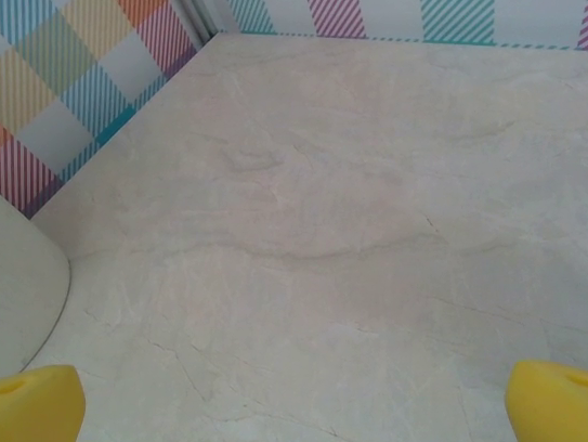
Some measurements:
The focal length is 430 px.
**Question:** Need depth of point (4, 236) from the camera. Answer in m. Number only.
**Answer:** 0.428

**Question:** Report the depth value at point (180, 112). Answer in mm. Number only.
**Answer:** 639

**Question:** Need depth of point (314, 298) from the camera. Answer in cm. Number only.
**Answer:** 37.1

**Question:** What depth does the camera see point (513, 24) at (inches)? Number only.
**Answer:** 19.0

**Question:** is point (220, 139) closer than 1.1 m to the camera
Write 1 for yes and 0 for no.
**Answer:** 1

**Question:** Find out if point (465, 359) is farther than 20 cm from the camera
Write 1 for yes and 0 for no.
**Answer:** 1

